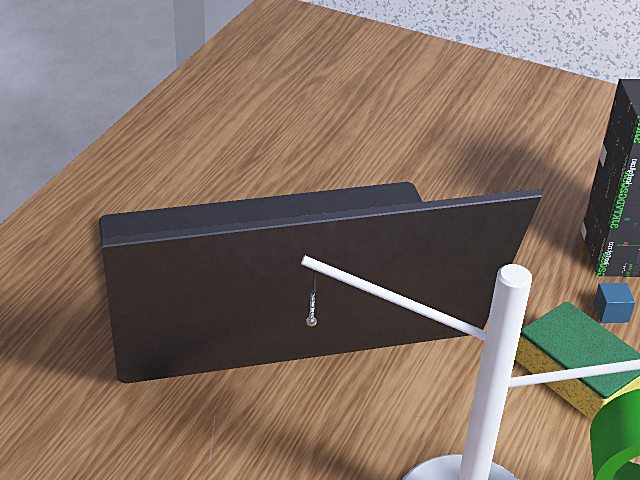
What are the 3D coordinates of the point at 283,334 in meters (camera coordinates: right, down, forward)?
(-0.032, 0.083, 0.956)

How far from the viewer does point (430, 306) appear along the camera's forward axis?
969 mm

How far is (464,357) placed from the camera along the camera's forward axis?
3.320 ft

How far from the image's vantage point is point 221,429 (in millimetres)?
935

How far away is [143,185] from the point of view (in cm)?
119.2

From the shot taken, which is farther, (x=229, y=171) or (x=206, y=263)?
(x=229, y=171)

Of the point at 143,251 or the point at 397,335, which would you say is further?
the point at 397,335

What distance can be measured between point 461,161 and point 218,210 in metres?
0.294

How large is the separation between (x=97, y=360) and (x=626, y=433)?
483 millimetres

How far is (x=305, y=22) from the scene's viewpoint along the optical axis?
1482 millimetres

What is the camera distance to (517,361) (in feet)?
3.306

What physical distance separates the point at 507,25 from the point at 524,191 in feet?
2.186

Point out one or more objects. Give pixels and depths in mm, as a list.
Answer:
- block (614, 303): 1037 mm
- laptop (267, 289): 887 mm

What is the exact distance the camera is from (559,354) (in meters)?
0.964

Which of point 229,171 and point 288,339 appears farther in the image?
point 229,171

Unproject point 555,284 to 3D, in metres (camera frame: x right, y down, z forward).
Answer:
(0.236, 0.045, 1.094)

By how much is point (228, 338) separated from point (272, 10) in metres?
0.692

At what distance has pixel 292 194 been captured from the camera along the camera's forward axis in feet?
3.840
